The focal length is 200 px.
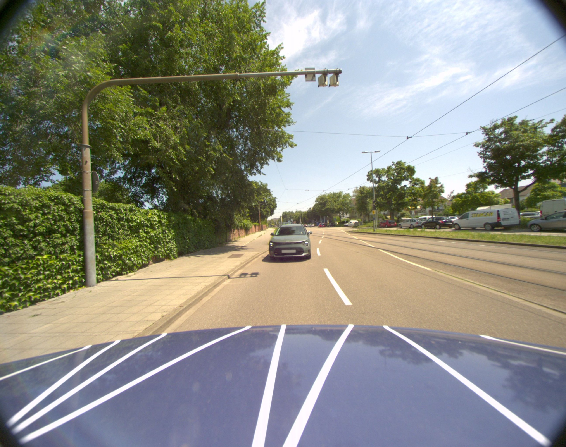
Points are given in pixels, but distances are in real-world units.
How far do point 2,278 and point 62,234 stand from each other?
4.34ft

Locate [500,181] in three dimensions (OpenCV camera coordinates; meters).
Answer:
(20.23, -4.10, 18.57)

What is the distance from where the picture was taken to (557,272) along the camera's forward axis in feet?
17.4

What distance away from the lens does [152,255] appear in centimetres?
821

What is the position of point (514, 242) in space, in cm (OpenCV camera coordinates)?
(1111, 82, 957)

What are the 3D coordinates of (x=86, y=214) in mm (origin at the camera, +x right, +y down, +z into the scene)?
(-5049, -297, 5082)

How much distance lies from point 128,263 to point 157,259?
1.85 metres

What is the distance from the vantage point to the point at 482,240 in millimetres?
10994

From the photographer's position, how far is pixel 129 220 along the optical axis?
674 cm

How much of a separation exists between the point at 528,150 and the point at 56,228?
103 ft

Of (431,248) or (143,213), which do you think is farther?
(431,248)

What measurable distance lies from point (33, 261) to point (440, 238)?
18.2 metres

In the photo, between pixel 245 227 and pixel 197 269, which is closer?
pixel 197 269

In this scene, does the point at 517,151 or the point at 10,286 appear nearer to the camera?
the point at 10,286

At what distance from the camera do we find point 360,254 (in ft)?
32.8

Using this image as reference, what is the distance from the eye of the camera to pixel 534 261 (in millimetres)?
6627

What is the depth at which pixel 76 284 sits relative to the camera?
16.4 feet

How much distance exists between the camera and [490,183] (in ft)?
63.8

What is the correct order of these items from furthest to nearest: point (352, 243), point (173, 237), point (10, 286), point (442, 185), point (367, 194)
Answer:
1. point (367, 194)
2. point (442, 185)
3. point (352, 243)
4. point (173, 237)
5. point (10, 286)

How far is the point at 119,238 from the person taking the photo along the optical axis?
6400 mm

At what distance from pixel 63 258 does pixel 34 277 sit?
65 cm

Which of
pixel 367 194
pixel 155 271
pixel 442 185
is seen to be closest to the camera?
pixel 155 271

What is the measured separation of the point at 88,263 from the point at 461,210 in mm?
64869
